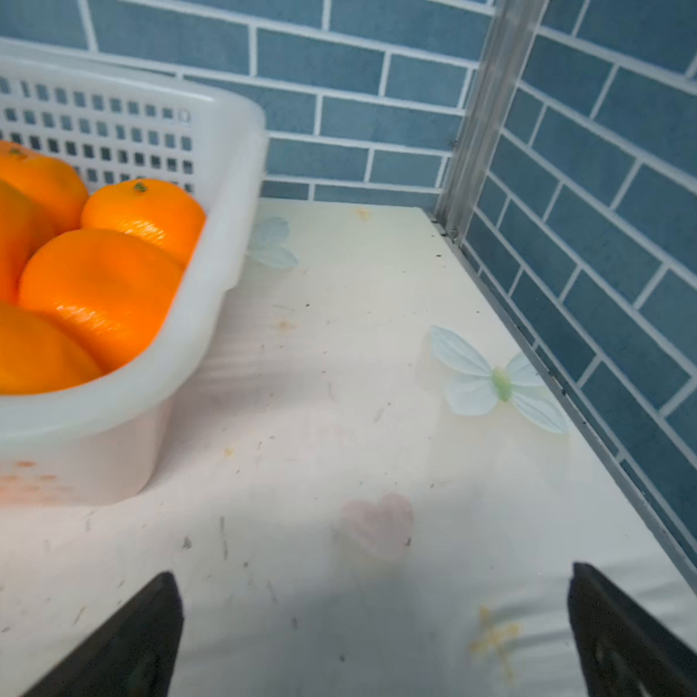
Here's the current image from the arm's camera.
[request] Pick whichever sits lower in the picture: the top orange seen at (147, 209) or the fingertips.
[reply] The fingertips.
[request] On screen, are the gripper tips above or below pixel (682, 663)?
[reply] Above.
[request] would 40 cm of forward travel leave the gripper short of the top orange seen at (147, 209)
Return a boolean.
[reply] False
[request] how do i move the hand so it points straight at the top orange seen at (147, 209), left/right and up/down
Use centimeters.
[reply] Left: 13.0 cm, then up: 5.8 cm.
